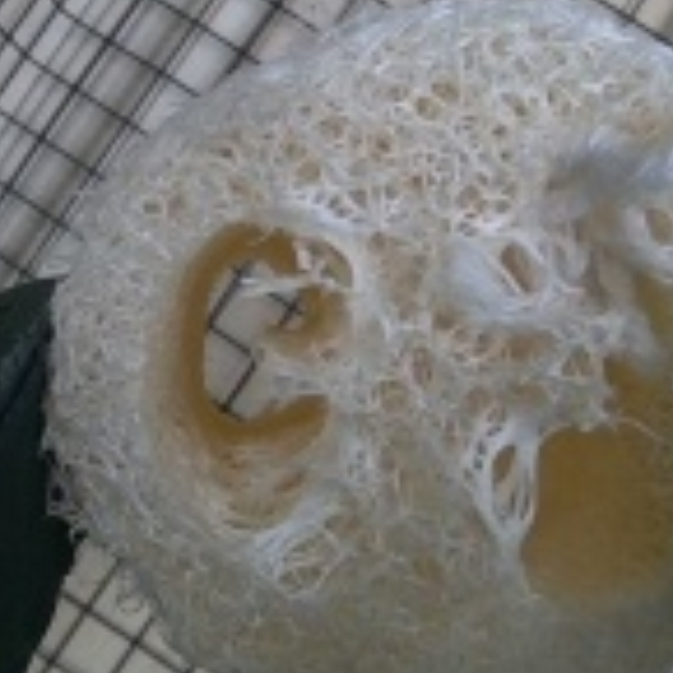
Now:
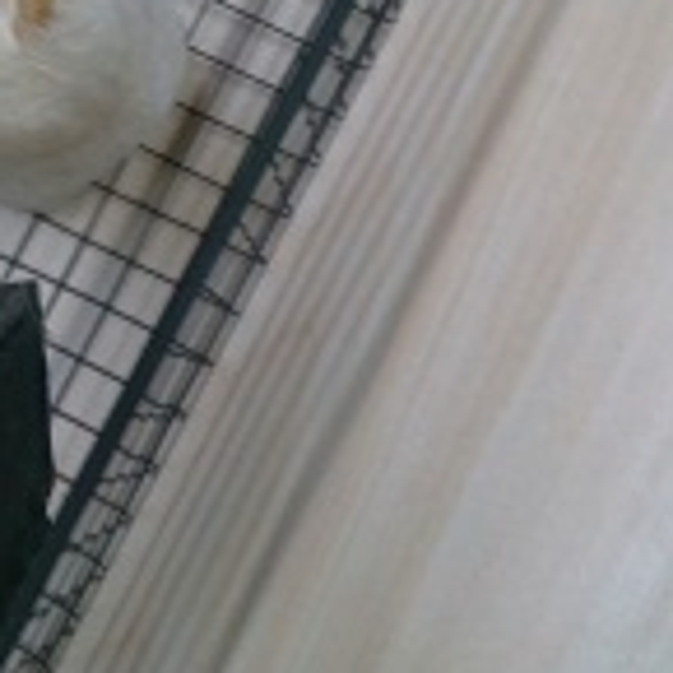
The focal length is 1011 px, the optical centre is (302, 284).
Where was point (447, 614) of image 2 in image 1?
out of view
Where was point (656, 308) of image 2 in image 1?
out of view
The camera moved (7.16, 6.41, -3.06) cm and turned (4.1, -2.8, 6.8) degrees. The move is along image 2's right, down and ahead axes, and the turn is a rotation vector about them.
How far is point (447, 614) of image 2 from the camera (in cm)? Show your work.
In image 1: out of view, so can't triangulate
Estimated depth: about 22.7 cm
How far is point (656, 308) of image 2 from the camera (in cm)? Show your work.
In image 1: out of view, so can't triangulate
Estimated depth: about 23.2 cm
